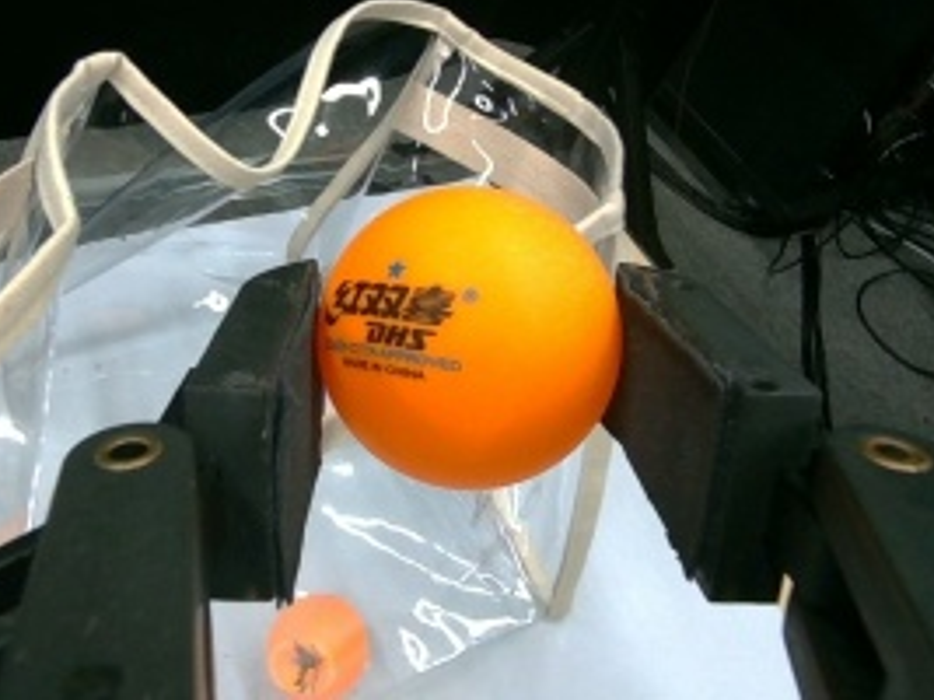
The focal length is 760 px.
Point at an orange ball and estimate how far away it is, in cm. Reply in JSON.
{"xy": [320, 635], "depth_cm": 28.7}
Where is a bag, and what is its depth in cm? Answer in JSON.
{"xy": [43, 306], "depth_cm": 17.8}
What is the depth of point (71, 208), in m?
0.191
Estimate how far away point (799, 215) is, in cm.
151.8
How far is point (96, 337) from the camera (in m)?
0.393
